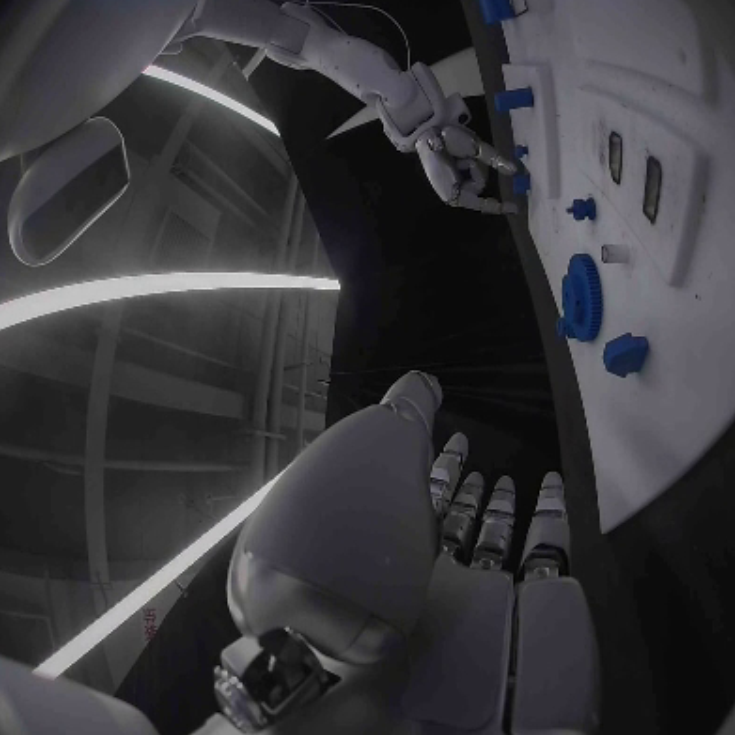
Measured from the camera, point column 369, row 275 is 1.7m away.
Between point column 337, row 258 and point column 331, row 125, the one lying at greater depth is point column 337, row 258.
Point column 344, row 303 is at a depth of 1.7m.
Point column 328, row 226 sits 1.6m from the camera.
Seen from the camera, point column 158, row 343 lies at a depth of 1.7m.
